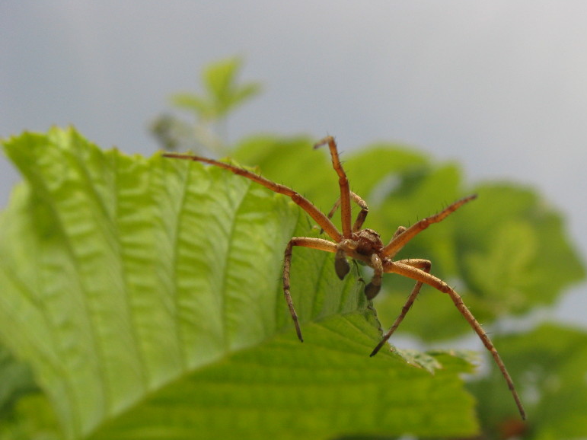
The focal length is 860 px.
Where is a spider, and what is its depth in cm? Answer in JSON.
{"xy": [365, 248], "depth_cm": 7.3}
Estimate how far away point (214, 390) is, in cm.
6.3
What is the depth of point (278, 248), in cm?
5.6
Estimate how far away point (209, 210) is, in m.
0.056
